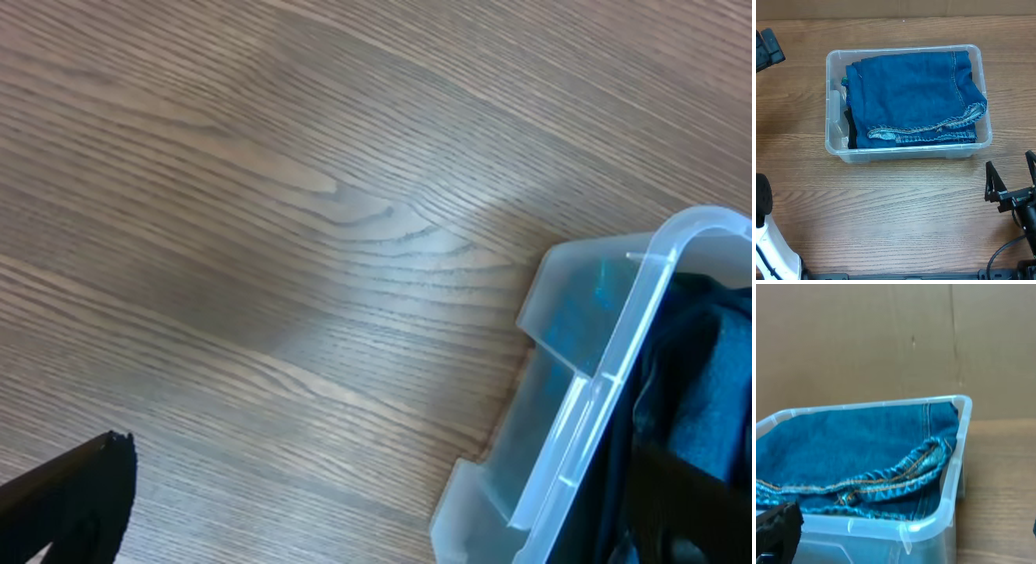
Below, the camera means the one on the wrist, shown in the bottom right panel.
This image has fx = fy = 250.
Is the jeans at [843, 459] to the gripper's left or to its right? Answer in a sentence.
Horizontally, the jeans at [843, 459] is offset from the gripper to the left.
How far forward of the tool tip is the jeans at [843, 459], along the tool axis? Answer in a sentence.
Along the gripper's pointing direction, the jeans at [843, 459] lies ahead of the fingertips by 205 mm.
